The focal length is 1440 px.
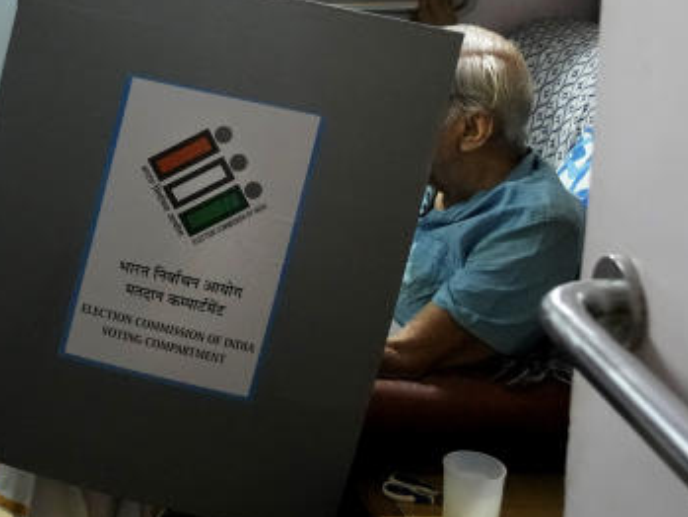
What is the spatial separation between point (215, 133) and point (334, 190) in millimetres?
157

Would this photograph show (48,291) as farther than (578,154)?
No

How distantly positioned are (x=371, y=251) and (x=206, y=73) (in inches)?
11.6

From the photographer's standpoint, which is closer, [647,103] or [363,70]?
[647,103]

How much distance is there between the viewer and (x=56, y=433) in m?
1.73

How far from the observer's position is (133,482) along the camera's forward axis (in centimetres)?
178

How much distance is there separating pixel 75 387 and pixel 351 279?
0.35m

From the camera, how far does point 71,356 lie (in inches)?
66.5

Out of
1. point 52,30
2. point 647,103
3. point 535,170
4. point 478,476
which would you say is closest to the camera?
point 647,103

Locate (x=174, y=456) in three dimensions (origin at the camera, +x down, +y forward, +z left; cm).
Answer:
(24, 177, 21)

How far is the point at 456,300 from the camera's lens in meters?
2.09

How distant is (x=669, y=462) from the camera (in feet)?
2.50

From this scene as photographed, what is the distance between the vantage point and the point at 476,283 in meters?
2.08

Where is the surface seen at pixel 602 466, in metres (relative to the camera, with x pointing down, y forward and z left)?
(0.14, 1.04, -0.17)

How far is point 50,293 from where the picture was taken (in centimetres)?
164

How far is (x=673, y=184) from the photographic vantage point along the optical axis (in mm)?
905

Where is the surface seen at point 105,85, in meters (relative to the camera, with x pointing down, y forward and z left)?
(-0.19, 1.55, 0.26)

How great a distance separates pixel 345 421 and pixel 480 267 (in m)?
0.40

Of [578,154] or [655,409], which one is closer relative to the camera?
[655,409]

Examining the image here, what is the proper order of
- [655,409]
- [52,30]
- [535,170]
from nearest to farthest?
[655,409]
[52,30]
[535,170]

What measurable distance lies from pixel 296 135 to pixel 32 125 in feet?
0.98

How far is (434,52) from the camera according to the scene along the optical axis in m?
1.62

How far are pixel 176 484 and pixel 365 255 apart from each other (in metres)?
0.38
